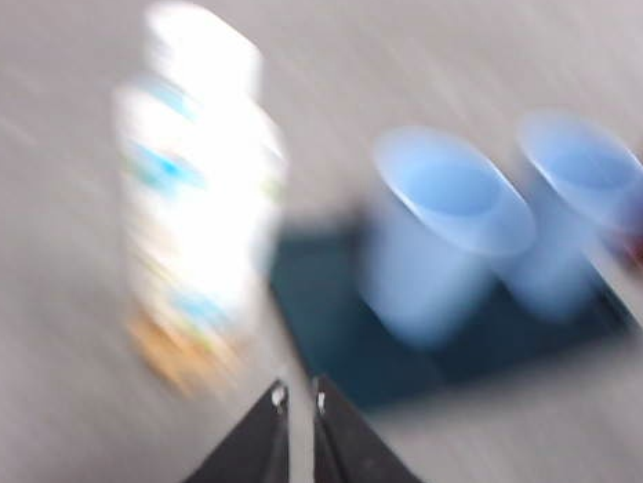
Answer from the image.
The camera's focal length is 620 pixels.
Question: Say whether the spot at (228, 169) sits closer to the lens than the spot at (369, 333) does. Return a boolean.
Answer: True

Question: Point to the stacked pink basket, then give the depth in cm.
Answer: Not in this picture.

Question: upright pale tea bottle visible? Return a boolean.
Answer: True

